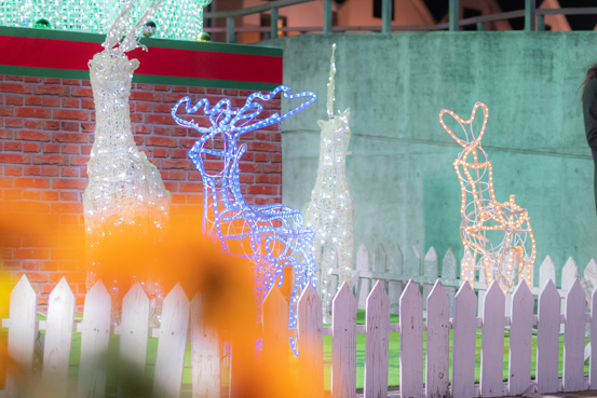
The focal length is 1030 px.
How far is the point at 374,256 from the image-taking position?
11354 mm

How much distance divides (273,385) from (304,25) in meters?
44.5

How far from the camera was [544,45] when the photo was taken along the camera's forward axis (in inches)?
501

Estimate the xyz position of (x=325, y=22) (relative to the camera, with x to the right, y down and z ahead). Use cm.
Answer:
(39, -258, 1504)

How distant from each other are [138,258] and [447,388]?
2359 millimetres

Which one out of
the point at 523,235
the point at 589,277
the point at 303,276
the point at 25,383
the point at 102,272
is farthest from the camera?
the point at 523,235

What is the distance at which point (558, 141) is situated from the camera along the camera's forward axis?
12.6 metres

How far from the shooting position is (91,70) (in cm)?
778

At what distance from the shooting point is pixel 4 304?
6.97 metres

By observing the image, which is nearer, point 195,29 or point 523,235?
point 195,29

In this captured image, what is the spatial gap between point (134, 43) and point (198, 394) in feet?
10.6

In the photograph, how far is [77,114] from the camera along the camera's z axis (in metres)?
9.24

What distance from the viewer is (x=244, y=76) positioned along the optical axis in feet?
33.4

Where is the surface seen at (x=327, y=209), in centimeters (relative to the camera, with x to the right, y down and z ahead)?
(27, 10, 967)

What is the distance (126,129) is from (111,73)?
1.45 feet

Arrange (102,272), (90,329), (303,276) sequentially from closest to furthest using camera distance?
(90,329)
(102,272)
(303,276)

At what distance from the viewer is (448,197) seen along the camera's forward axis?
13.1 m

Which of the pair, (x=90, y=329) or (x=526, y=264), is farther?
(x=526, y=264)

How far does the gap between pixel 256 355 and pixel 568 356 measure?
258 cm

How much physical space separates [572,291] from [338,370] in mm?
2147

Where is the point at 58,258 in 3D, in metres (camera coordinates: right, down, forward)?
(-2.16, 0.54, 9.19)

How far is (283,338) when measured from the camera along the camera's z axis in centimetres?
622

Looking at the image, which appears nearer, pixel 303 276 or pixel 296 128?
pixel 303 276
